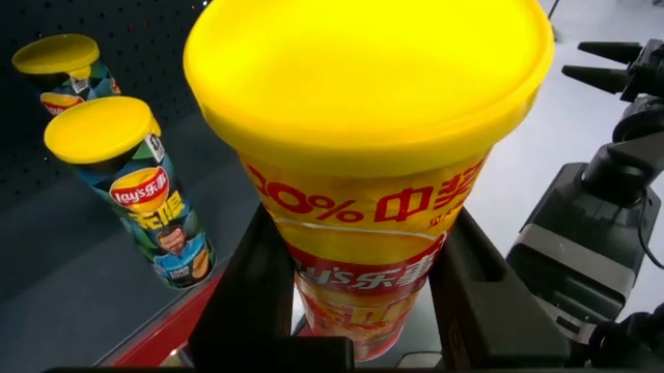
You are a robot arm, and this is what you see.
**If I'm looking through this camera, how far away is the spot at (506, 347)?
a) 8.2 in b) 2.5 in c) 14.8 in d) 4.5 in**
b)

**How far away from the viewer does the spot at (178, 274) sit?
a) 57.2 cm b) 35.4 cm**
b)

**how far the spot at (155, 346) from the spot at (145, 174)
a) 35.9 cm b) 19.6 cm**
b)

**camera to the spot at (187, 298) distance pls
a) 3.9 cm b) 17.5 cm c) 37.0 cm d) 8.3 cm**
c)

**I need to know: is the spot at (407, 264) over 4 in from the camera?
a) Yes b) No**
b)

